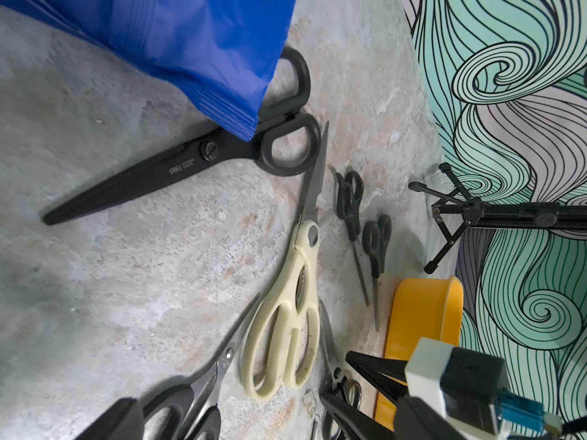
In this image, the cream-handled scissors at pixel (292, 296) sits on the gripper's right.
In the left-right direction, the dark-blue-handled scissors at pixel (189, 401) is displaced from the claw by 4 centimetres left.
In the left-right direction, the small black-handled scissors at pixel (189, 158) is displaced from the claw by 4 centimetres left.
For the fingertips to be even with the cream-handled scissors at pixel (292, 296), the arm must advance 10 centimetres.
For the arm to point straight at the small black-handled scissors at pixel (189, 158), its up/down shift in the gripper's own frame is 7 centimetres up.
